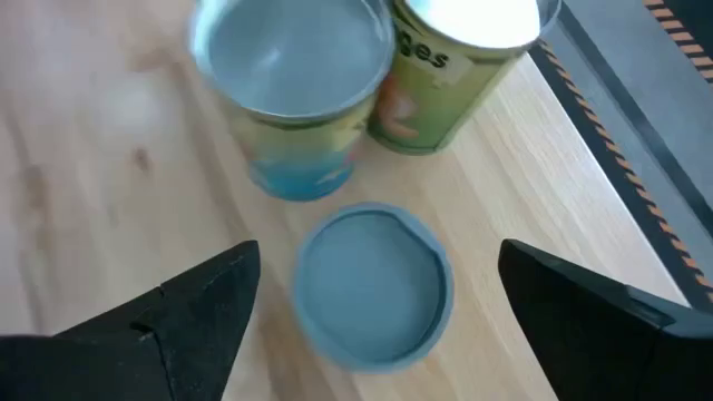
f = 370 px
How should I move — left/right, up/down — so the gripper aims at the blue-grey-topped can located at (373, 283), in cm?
0.3 centimetres left; 2.5 centimetres down

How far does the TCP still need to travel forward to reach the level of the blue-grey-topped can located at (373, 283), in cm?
2.7 centimetres

